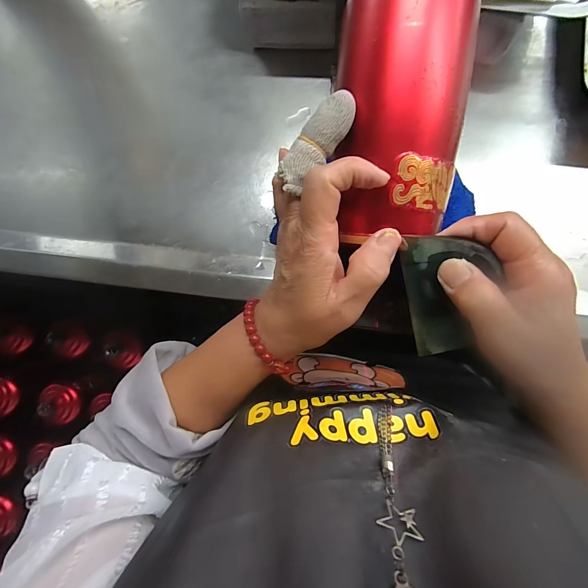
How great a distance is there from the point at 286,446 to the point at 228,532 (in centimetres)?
5.2

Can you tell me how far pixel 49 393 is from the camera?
0.581 meters

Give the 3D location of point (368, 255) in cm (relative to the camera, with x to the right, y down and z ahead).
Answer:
(4.4, -2.3, 19.4)

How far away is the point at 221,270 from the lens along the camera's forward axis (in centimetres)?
32.4

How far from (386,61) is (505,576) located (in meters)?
0.261

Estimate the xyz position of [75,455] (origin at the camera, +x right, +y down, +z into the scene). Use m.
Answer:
(-0.167, 0.123, 0.251)

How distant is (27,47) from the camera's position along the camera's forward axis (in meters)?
0.437

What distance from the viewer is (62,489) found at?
0.755 ft

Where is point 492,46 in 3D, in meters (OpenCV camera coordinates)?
(0.174, -0.217, 0.288)

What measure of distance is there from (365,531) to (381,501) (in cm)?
2.1

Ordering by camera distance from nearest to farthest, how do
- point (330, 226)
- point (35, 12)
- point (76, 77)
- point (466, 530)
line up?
point (466, 530) < point (330, 226) < point (35, 12) < point (76, 77)

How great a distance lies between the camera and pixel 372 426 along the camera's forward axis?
0.211 metres

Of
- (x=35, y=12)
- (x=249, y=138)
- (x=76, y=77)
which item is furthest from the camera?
(x=76, y=77)

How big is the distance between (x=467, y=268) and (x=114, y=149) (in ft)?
1.968

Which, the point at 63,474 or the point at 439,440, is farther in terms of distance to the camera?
the point at 63,474

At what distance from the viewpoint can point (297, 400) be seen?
240 mm

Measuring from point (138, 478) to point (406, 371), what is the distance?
25.4 cm

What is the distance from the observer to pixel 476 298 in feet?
0.598

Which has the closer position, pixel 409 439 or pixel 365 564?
pixel 365 564

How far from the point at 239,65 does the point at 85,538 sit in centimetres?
41.2

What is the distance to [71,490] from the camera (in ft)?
0.750

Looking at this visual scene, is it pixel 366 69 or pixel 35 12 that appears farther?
pixel 35 12

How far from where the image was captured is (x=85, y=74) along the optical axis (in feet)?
1.589
